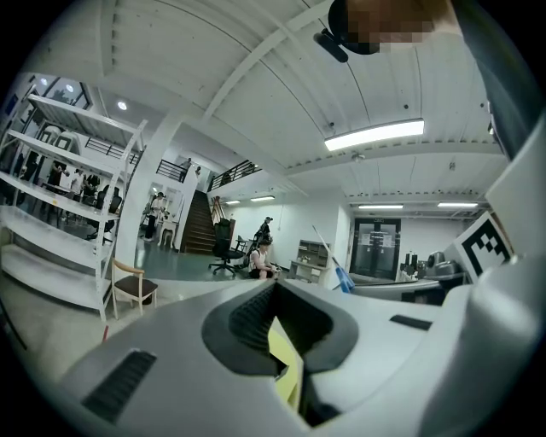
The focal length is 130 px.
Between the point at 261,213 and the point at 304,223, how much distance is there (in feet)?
5.925

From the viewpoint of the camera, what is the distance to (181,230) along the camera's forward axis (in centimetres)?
290.0

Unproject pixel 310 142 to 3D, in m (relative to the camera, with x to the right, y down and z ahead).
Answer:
(0.605, -1.235, 1.872)

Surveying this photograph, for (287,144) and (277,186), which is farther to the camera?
(277,186)

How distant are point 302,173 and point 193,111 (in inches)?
87.02

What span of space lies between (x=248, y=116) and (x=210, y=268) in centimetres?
276.0

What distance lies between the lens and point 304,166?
2455 millimetres

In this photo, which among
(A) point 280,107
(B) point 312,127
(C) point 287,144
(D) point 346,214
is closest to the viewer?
(A) point 280,107

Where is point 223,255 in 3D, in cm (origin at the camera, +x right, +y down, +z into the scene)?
(-95.4, 71.3, 227.7)

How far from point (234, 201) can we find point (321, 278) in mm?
4079

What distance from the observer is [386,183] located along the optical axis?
2324 millimetres

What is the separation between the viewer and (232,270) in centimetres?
234.0

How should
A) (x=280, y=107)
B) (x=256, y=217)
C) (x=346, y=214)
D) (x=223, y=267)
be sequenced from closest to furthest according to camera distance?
(x=280, y=107) → (x=223, y=267) → (x=346, y=214) → (x=256, y=217)

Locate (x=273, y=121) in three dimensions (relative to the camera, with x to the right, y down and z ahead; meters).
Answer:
(-0.005, -1.388, 1.598)

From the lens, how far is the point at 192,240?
3.246 m

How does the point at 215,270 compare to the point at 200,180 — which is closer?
the point at 215,270

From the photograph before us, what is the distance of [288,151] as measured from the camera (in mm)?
2221

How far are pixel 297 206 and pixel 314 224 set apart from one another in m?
0.812

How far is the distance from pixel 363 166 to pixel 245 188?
3.379m

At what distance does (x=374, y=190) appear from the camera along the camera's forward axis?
2.825m

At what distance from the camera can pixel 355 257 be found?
441.8 centimetres

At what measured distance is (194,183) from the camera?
3.214m

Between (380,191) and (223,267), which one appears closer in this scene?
(223,267)
